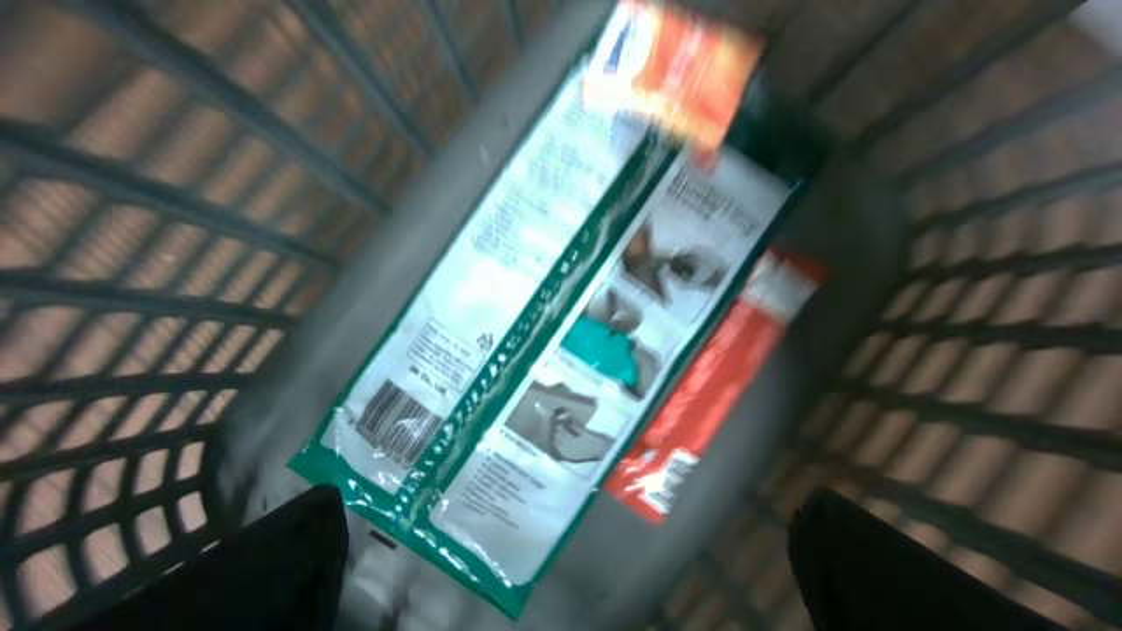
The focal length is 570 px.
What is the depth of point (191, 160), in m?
0.169
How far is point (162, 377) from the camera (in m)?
0.222
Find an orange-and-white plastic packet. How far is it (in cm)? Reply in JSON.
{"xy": [675, 60], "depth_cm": 28.1}
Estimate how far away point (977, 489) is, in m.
0.183
